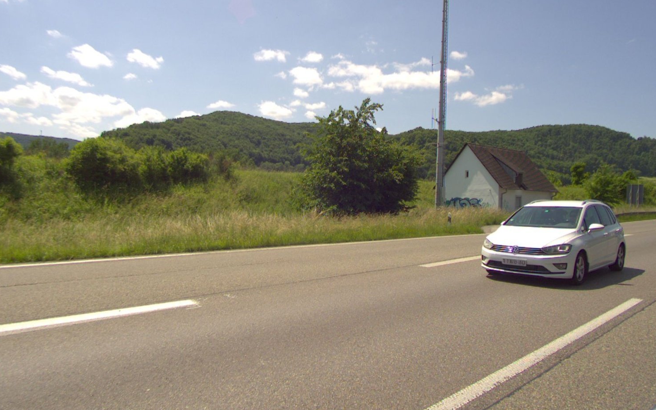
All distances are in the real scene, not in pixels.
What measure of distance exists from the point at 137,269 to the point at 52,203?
17.1m

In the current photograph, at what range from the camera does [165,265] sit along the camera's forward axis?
9963 mm

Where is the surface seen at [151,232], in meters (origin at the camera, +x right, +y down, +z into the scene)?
(-5.34, 0.79, 13.01)

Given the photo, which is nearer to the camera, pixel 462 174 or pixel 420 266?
pixel 420 266

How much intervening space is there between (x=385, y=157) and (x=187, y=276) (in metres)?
24.7

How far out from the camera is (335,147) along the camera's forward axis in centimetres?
2924

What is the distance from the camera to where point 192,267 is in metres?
9.82

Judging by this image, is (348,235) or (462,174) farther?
(462,174)

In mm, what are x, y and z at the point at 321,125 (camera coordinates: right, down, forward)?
(-441, -5328, 30467)

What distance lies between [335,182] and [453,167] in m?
20.0

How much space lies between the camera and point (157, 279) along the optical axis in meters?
8.22

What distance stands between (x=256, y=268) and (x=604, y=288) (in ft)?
21.6

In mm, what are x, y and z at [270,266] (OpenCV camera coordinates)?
(-1314, 1347, 9967)

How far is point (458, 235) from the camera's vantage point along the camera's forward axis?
19710mm

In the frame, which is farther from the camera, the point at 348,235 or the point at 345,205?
the point at 345,205

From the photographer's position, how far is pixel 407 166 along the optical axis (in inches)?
1324

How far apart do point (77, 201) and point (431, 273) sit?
71.4ft

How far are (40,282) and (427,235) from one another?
15086mm

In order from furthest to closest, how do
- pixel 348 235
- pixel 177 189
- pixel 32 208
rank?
pixel 177 189, pixel 32 208, pixel 348 235

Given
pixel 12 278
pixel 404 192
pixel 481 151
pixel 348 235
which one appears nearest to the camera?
pixel 12 278

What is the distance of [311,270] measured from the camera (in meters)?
9.43

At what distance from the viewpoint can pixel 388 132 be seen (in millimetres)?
32100

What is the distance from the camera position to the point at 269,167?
37282 millimetres
